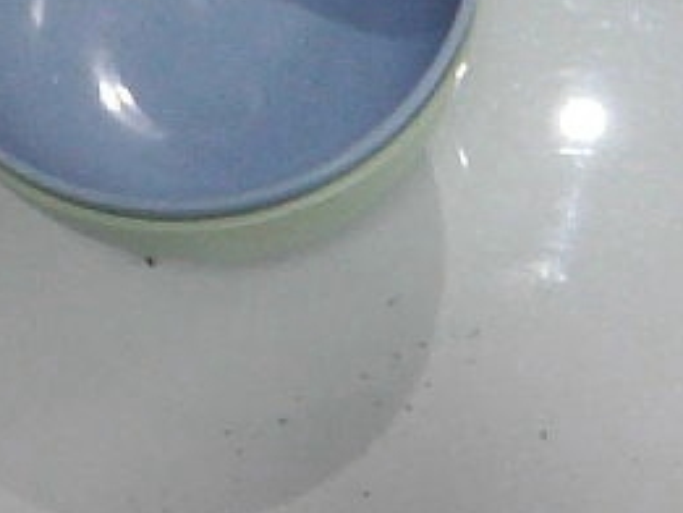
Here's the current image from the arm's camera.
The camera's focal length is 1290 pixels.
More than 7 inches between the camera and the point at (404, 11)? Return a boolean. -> True
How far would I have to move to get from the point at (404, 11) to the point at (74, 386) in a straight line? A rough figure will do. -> Estimated: 5 inches.
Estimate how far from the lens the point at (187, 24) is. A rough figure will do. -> Maybe 14 inches.
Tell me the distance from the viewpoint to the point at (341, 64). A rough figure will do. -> Its depth is about 13 inches.
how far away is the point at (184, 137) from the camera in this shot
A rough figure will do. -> I'd estimate 14 inches.
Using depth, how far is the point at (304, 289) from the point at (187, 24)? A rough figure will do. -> It's about 3 inches.
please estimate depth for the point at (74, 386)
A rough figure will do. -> The depth is 13 inches.
